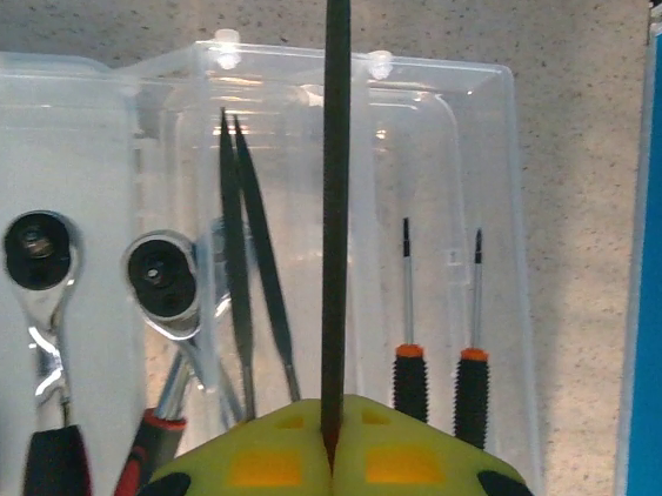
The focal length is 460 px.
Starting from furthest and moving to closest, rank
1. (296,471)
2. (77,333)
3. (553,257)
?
1. (553,257)
2. (77,333)
3. (296,471)

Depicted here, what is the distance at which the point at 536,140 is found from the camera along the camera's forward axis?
1.133ft

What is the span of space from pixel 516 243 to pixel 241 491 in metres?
0.31

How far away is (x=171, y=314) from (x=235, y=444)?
0.11 m

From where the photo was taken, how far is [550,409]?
1.093ft

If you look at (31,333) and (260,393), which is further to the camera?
(260,393)

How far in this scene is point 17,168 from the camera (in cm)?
23.9

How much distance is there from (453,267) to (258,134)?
158 mm

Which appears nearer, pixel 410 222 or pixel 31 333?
pixel 31 333

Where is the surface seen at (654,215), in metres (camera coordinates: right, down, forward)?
(0.279, -0.028, 0.396)

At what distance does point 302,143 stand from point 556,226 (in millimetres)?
200

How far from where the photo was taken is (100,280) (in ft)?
0.83

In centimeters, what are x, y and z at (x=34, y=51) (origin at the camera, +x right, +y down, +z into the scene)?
(-16.5, -11.0, 25.3)

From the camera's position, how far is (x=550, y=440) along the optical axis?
0.33m

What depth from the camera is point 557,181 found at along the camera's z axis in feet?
1.14

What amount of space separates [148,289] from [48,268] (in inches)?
1.55

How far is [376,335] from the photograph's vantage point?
29.9 centimetres

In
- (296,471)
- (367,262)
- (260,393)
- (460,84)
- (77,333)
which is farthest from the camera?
(367,262)

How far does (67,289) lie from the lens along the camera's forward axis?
172mm

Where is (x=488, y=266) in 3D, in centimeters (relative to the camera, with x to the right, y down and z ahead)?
(11.1, 1.3, 32.6)

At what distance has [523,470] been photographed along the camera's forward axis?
32.3 centimetres

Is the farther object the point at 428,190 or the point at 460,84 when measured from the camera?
the point at 428,190

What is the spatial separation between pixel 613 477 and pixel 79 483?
36.4 centimetres
